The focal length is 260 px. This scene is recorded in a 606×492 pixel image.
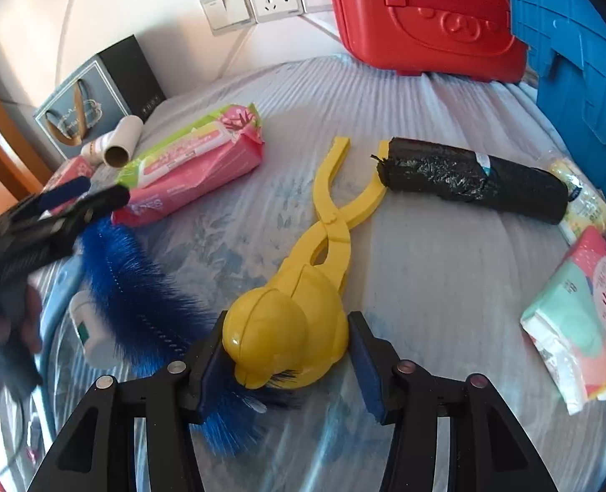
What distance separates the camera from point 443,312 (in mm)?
121

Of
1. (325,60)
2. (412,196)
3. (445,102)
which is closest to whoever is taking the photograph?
(412,196)

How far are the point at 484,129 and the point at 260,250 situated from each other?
248 mm

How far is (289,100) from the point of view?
28.2 centimetres

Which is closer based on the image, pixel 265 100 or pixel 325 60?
pixel 265 100

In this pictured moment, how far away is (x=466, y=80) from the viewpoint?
0.852 feet

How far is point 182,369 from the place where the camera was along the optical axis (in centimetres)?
7.1

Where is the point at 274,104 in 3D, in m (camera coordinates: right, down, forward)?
(-0.034, -0.174, 0.283)

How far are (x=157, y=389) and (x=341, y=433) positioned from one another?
0.286ft

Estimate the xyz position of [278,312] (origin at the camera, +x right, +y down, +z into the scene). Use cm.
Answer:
(-0.9, 2.4, 9.2)

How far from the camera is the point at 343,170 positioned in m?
0.19

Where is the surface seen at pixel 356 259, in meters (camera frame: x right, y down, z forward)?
(0.032, 0.008, 0.149)

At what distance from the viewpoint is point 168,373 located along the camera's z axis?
0.07 meters

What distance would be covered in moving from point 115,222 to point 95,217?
0.185 ft

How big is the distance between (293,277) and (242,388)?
0.06 m

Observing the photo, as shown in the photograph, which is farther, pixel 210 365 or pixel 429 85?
pixel 429 85

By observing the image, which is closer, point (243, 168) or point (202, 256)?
point (202, 256)

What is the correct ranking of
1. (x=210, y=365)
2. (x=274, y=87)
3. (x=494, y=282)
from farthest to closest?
(x=274, y=87)
(x=494, y=282)
(x=210, y=365)

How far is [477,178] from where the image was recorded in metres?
0.14

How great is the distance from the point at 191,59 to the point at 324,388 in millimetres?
543

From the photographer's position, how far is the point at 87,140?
0.34 meters

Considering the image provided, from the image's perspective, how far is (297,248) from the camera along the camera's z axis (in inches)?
5.77

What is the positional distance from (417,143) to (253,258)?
136 mm
